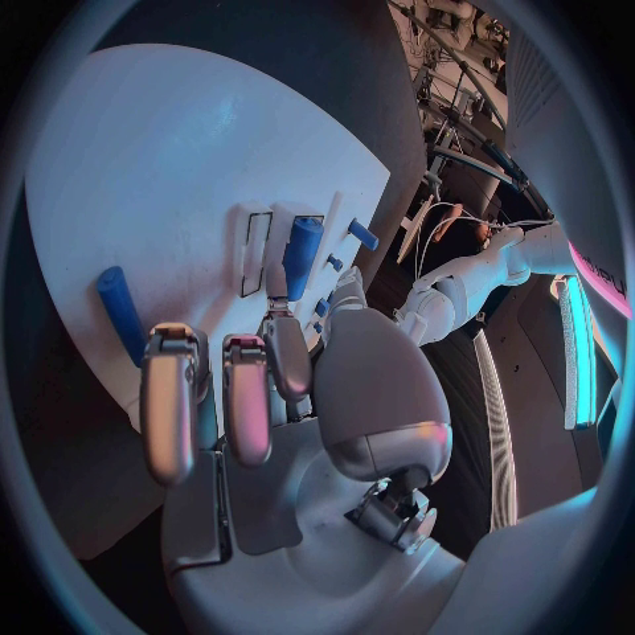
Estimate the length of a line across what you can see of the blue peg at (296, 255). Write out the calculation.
Physical span: about 2.3 cm
Endpoints: (284, 252), (312, 260)
Span in pixels = sqrt((312 - 284)^2 + (260 - 252)^2) = 29 px
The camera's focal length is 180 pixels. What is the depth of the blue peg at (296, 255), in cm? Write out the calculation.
Distance from the camera = focal length * physical span / span in pixels = 180 * 2.3 / 29 = 14.3 cm
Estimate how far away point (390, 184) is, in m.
0.29
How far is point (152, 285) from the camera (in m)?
0.08
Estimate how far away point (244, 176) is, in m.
0.09
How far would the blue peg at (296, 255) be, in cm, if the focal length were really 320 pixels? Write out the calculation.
Distance from the camera = focal length * physical span / span in pixels = 320 * 2.3 / 29 = 25.4 cm
